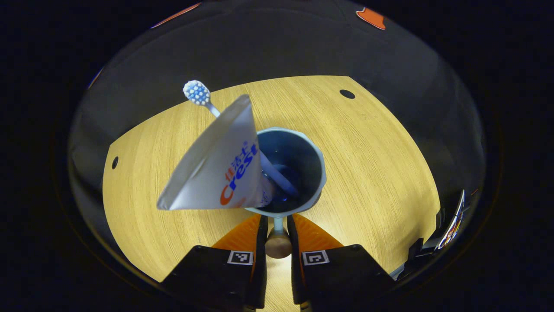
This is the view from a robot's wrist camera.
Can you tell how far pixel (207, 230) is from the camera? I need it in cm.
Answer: 19.9 centimetres
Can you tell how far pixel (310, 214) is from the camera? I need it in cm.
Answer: 21.6 centimetres
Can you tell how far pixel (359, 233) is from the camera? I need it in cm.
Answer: 18.9 centimetres
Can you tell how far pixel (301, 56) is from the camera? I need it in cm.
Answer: 28.0 centimetres
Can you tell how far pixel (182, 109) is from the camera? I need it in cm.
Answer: 34.0 centimetres
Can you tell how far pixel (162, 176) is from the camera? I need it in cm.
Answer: 25.3 centimetres
